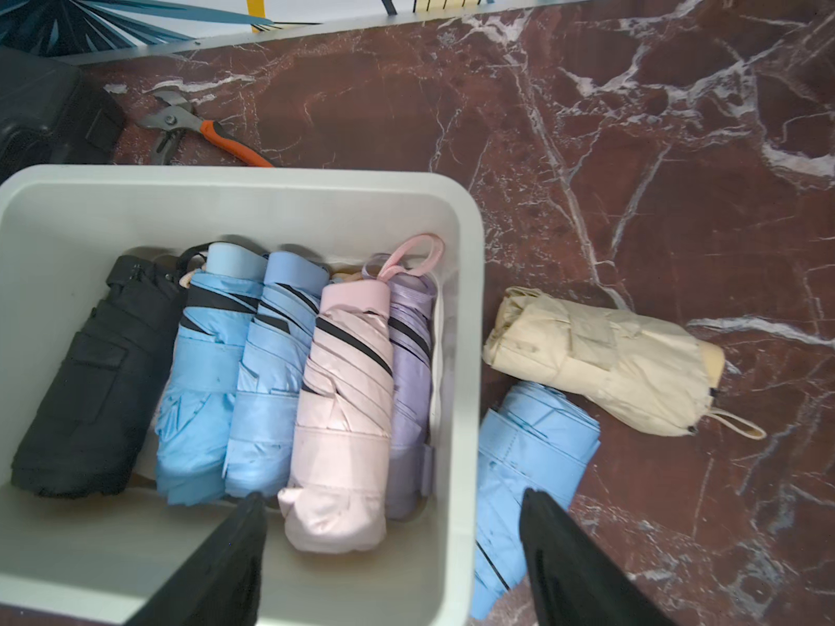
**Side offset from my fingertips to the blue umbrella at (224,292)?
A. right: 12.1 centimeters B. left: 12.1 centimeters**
B.

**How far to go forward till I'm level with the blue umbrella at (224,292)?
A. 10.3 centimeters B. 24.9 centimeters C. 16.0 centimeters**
C.

